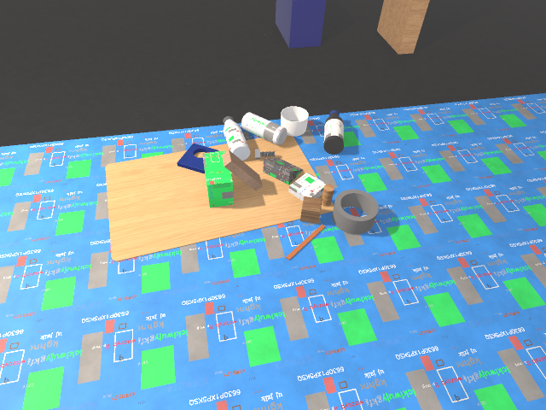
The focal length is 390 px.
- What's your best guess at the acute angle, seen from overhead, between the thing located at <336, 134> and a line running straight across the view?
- 83 degrees
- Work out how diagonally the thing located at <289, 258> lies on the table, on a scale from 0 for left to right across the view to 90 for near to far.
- 48 degrees
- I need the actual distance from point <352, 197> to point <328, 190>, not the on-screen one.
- 0.065 m
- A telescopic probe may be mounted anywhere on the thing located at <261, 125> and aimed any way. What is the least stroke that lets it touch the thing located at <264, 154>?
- 0.033 m
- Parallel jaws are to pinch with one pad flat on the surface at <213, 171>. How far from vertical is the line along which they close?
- 0 degrees
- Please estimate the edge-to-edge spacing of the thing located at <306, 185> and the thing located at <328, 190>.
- 0.012 m
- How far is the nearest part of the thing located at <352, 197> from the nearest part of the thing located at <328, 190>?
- 0.015 m
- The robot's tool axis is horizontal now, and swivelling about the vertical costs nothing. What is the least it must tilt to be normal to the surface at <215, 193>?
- 0 degrees
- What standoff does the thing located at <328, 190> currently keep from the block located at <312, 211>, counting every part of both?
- 0.021 m
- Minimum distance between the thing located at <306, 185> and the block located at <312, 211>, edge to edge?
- 0.012 m
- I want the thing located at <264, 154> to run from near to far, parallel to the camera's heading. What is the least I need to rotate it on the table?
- 84 degrees
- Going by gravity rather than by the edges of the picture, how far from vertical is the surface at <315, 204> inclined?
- 90 degrees
